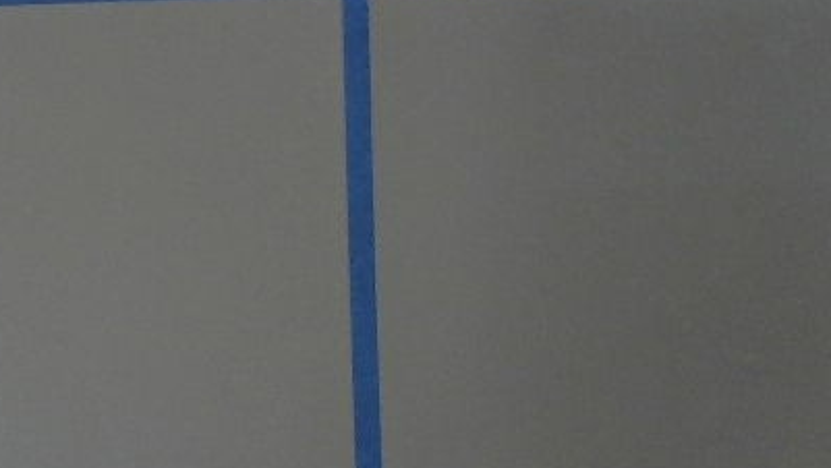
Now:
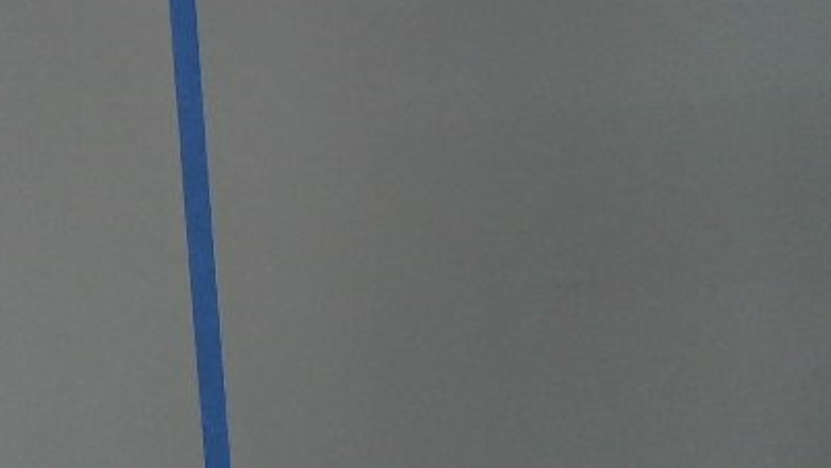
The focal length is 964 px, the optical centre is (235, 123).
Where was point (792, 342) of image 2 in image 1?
out of view
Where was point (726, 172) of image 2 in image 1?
out of view
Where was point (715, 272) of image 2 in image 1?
out of view
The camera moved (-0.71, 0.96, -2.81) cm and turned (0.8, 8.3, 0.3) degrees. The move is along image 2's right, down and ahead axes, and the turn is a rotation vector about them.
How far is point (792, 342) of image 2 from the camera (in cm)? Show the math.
Match in image 1: out of view, so can't triangulate
Estimated depth ≈ 39.3 cm
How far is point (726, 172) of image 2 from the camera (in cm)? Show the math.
Match in image 1: out of view, so can't triangulate
Estimated depth ≈ 38.5 cm
